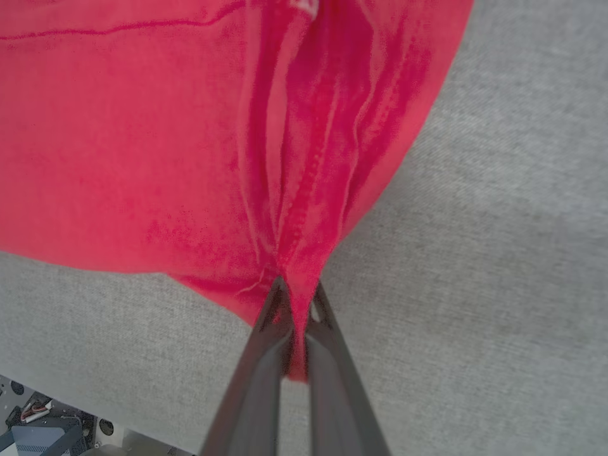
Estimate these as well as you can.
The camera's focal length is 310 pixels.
[request] What distance is point 439,166 from the camera at? Roughly is fine. Reply in plain English.
[reply] Approximately 11 centimeters.
[request] From the camera, how far is point 268,250? Roughly is fine. Reply in plain English.
[reply] Approximately 12 centimeters.
[request] Give the depth of point 475,277 relative to the camera. Roughly is fine. Reply in plain English.
[reply] Somewhere near 11 centimeters.
